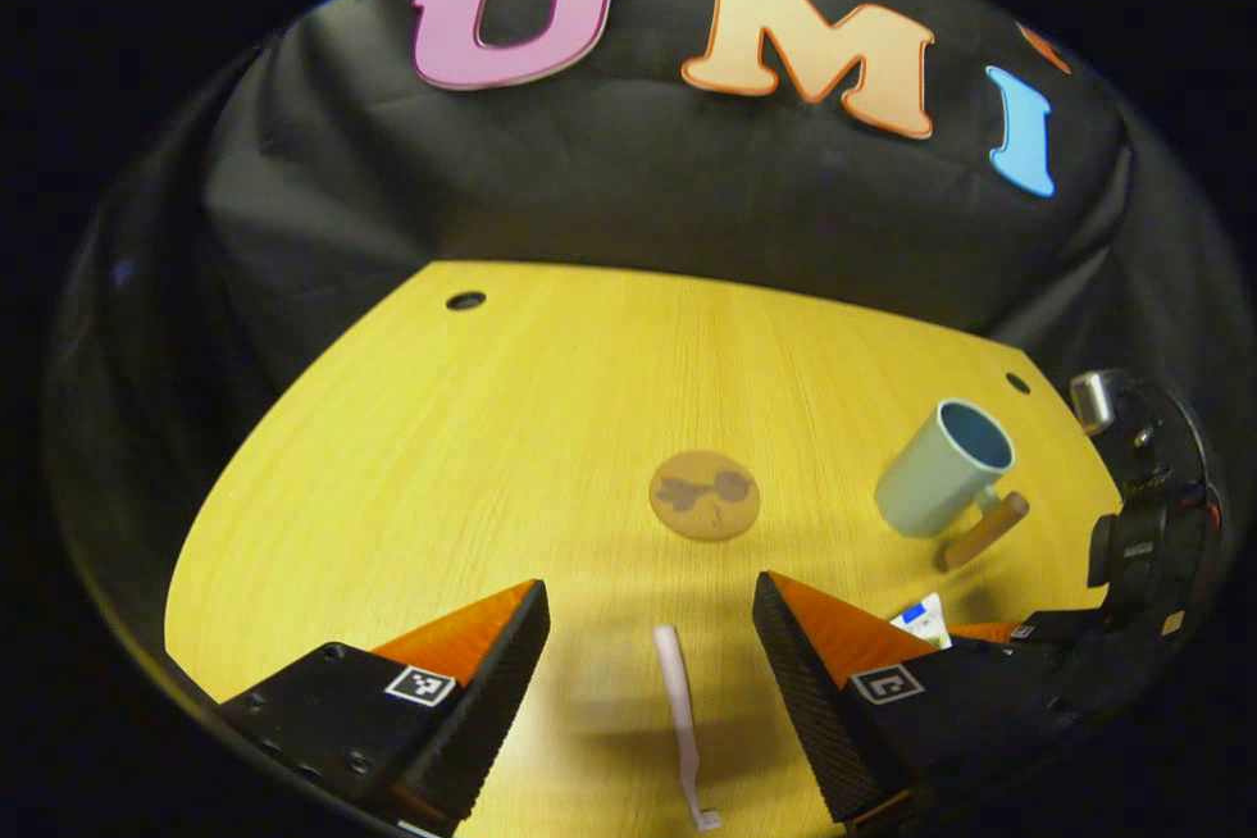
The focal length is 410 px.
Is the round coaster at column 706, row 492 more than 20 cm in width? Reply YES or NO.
NO

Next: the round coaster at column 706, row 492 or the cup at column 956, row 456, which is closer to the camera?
The cup, it seems.

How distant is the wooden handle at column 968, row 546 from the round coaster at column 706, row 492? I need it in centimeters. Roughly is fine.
My estimate is 21 cm.

